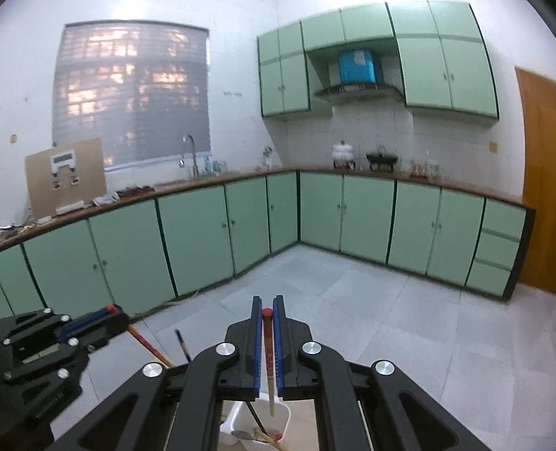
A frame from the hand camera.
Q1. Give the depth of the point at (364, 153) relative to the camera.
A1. 2260 mm

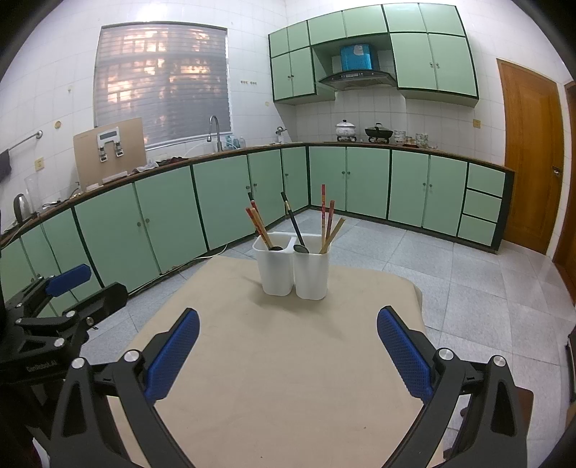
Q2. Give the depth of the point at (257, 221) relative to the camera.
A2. 365 mm

